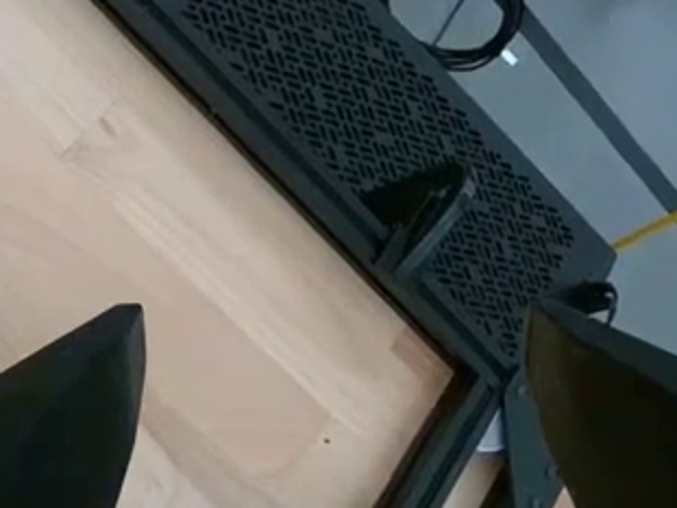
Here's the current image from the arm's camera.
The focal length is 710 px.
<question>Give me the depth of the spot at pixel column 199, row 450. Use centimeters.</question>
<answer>~32.9 cm</answer>
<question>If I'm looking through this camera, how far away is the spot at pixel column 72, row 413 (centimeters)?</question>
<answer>~7.6 cm</answer>
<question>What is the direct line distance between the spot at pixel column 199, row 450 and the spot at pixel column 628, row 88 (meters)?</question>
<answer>~1.710 m</answer>
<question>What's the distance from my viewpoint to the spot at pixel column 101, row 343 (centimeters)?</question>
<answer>~8.8 cm</answer>
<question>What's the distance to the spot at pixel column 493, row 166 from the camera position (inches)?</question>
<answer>~31.8 in</answer>
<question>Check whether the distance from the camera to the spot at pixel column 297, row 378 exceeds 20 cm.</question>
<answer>Yes</answer>
